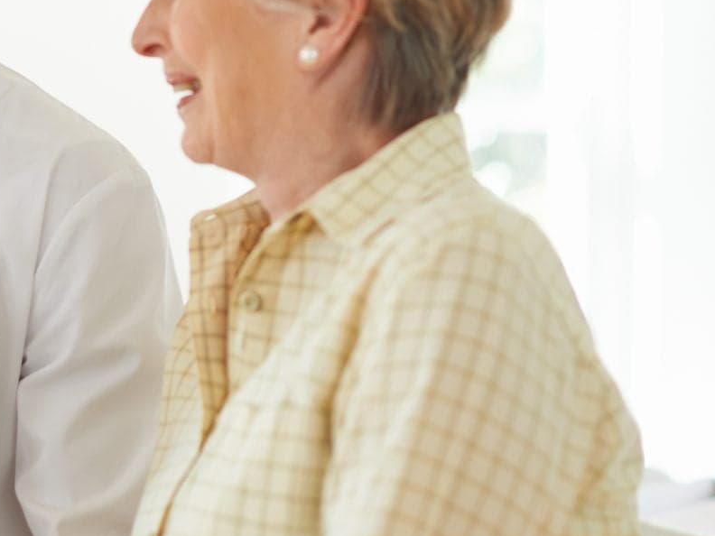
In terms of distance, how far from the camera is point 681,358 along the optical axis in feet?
12.9

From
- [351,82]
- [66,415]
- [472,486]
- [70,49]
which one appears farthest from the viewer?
[70,49]

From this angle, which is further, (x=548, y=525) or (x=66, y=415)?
(x=66, y=415)

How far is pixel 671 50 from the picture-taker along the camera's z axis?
3912 millimetres

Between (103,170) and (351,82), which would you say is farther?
(103,170)

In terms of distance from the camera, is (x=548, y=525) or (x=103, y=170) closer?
(x=548, y=525)

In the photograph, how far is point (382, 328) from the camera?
119 centimetres

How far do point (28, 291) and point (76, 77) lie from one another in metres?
1.53

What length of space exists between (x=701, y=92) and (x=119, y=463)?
247 centimetres

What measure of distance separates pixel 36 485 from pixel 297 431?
605mm

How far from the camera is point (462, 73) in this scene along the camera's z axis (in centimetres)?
143

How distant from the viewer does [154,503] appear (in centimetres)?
149

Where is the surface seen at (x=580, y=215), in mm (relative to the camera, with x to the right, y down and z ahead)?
(524, -127, 4037)

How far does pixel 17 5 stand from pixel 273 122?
193cm

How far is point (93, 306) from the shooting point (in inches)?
70.5

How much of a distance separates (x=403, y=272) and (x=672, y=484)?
1.60 meters

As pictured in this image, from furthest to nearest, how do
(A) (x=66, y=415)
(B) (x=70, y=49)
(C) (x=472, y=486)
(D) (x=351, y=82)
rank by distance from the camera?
1. (B) (x=70, y=49)
2. (A) (x=66, y=415)
3. (D) (x=351, y=82)
4. (C) (x=472, y=486)

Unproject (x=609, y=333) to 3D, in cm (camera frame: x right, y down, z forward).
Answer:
(59, 15, 402)

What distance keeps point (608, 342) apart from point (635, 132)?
19.6 inches

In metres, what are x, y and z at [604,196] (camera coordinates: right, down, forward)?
(0.58, -0.17, 4.04)

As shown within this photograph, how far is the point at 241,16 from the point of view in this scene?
4.62ft

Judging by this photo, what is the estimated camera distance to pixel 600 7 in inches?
158

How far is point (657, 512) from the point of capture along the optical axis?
8.27ft
